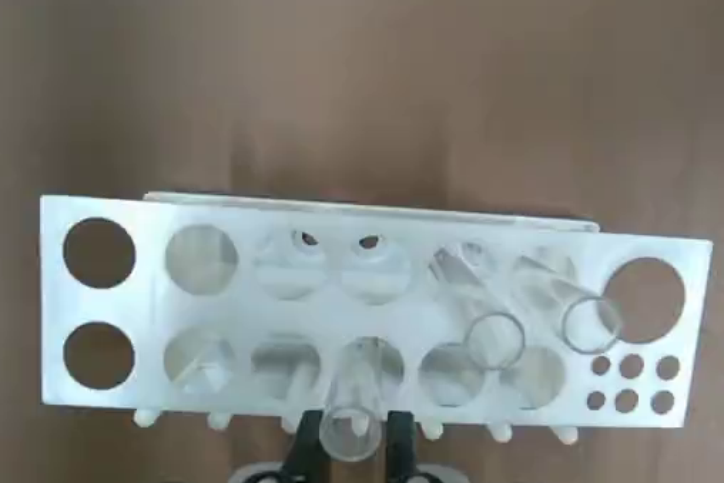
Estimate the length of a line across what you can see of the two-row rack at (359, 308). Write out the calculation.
Actual size ≈ 21.7 cm
Opposite edges: (41, 311), (694, 356)
Size in the image = sqrt((694 - 41)^2 + (356 - 311)^2) = 655 px
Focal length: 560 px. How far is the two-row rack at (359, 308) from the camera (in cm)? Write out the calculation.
Distance from the camera = focal length * actual size / size in the image = 560 * 21.7 / 655 = 18.6 cm
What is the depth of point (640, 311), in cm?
28.9
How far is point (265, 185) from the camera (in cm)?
26.7
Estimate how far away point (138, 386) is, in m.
0.180
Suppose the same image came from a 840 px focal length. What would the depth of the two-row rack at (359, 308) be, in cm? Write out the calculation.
Distance from the camera = focal length * actual size / size in the image = 840 * 21.7 / 655 = 27.8 cm
